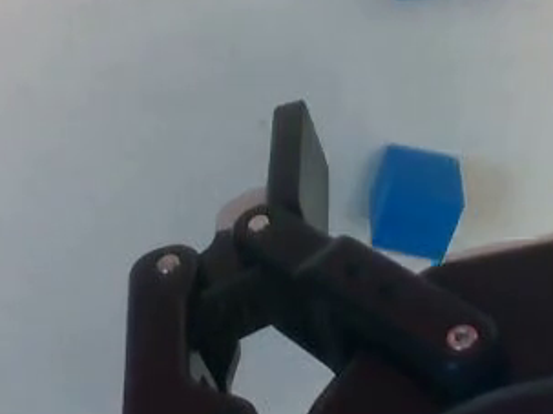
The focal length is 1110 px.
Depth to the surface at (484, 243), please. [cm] Approximately 44.6 cm.
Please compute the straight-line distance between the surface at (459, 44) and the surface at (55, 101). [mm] That's roughly 150 mm.
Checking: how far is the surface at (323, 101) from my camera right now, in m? Maybe 0.409 m.
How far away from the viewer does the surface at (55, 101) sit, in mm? That's 420 mm.
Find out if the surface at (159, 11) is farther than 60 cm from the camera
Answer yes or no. No.
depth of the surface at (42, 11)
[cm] 39.6 cm, roughly.
